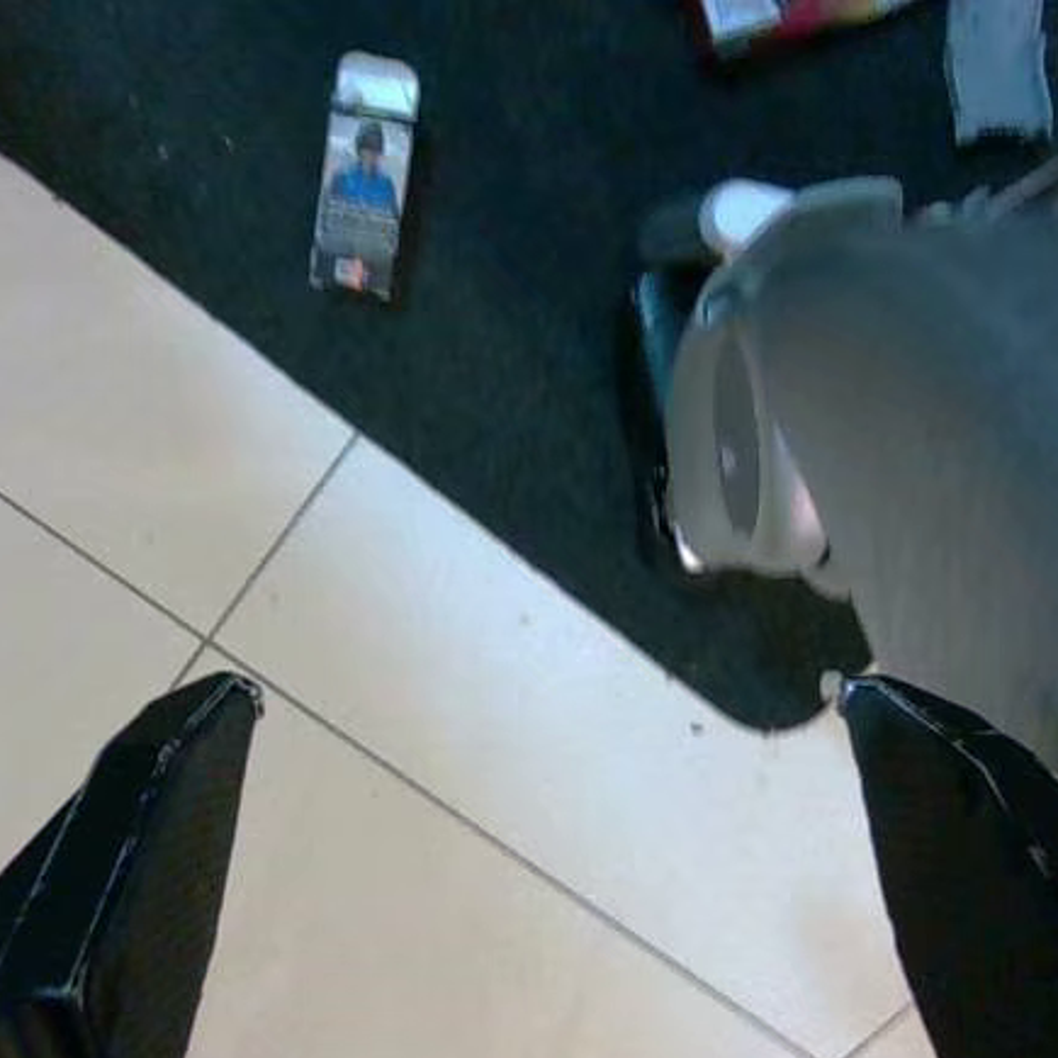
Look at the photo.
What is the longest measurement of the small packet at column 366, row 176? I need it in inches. 5.1
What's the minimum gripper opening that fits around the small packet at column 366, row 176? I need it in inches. 2.0
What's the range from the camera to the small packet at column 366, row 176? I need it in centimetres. 56.1
